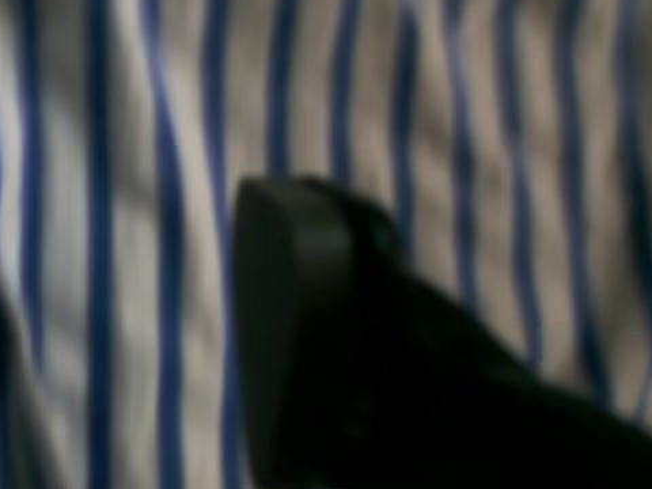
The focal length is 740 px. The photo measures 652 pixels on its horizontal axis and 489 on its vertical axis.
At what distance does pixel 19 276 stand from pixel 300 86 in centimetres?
9.2

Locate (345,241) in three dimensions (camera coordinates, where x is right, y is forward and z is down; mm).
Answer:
(2, 85, 0)

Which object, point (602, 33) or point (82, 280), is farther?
point (602, 33)

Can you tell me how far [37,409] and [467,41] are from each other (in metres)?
0.159

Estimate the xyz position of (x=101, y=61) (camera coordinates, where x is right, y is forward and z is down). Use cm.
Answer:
(-5.7, 18.5, -4.7)

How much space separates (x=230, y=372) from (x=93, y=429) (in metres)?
0.037

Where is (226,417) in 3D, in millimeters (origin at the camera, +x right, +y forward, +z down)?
(-25, 182, 43)

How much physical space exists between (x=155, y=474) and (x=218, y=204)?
0.069 metres

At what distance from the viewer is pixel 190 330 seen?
181mm

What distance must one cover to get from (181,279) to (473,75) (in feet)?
0.347

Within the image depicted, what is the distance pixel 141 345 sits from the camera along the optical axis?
6.88 inches

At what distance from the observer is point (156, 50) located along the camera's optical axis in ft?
0.629

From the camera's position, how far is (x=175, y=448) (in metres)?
0.174

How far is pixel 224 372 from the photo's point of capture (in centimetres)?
18.3

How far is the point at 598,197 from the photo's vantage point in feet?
0.794

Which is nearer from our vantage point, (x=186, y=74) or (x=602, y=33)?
(x=186, y=74)

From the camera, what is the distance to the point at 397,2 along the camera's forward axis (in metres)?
0.225

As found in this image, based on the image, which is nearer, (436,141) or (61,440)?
(61,440)

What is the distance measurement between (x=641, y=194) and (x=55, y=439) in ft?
0.602

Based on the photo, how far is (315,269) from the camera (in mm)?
83

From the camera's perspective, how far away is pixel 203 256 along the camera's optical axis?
0.185m
